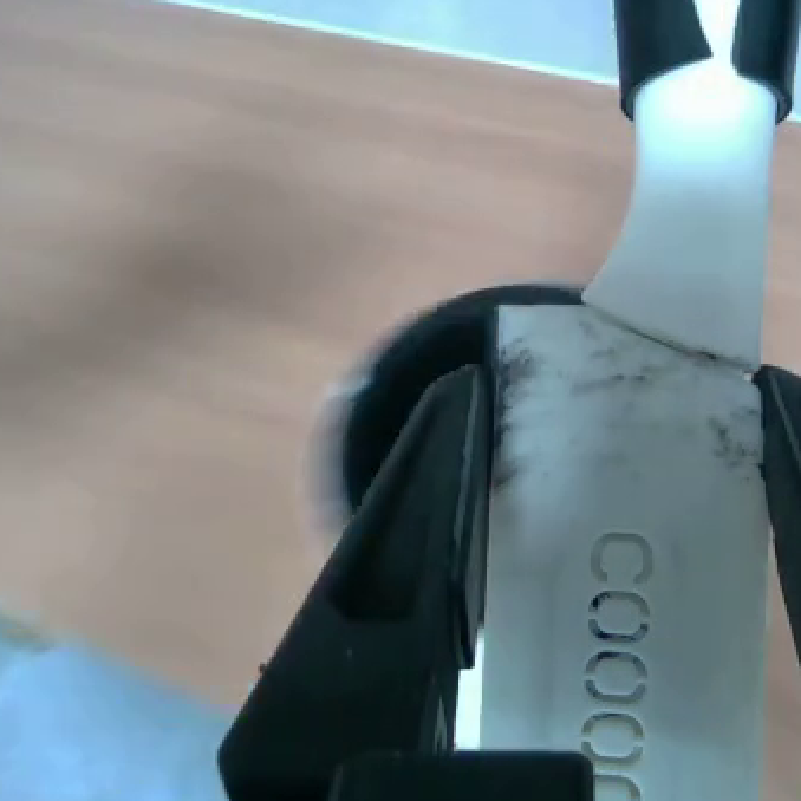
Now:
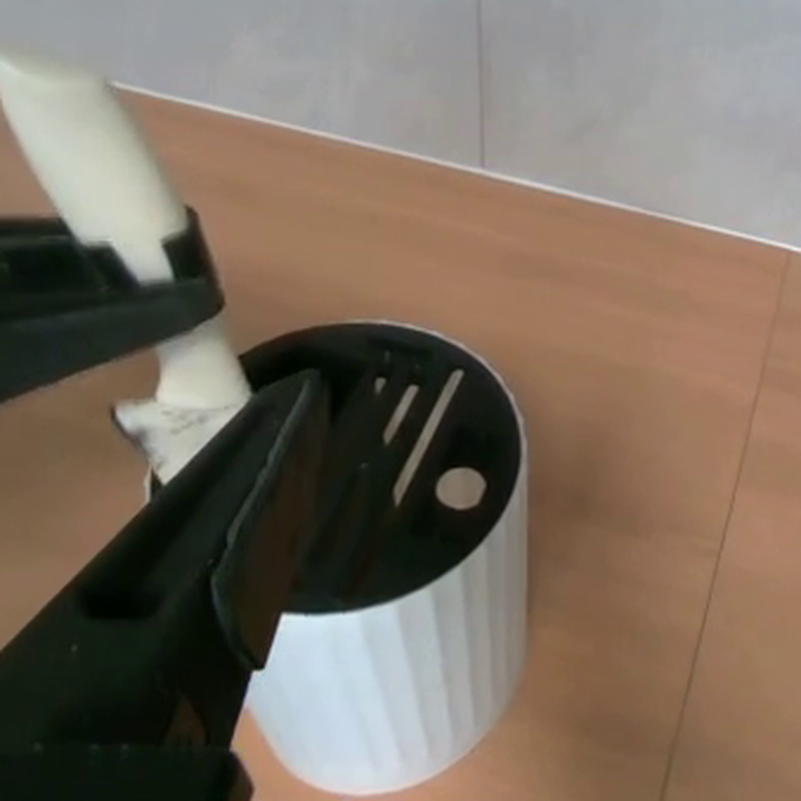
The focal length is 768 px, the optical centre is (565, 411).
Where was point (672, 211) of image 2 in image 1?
out of view
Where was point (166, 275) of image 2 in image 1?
moved
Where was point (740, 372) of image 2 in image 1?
out of view
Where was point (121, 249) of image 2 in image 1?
moved
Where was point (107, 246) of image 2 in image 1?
moved
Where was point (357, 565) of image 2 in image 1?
hidden
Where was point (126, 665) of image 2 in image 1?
on the gripper
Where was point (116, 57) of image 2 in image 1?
out of view
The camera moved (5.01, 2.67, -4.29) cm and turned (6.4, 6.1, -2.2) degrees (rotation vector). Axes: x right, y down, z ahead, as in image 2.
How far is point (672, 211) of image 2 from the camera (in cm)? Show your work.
Same point in image 1: out of view, so can't triangulate
Depth ≈ 73.8 cm
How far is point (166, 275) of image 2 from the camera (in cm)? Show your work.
Same point in image 1: it moved, so can't triangulate
Depth ≈ 22.9 cm
